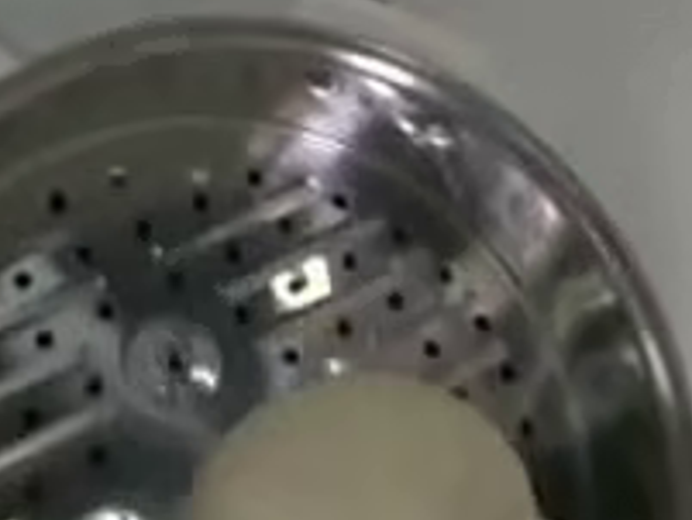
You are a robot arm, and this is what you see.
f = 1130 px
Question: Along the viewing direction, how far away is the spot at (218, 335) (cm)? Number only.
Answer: 41.9

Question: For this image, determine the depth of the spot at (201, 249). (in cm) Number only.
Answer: 42.7

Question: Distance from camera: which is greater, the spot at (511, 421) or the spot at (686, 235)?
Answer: spot at (686, 235)

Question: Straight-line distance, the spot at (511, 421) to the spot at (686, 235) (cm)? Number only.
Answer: 28.0

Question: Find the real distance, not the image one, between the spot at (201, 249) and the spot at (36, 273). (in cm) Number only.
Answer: 6.2

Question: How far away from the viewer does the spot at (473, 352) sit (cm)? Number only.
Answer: 43.4

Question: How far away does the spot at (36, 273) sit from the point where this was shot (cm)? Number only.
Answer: 41.0

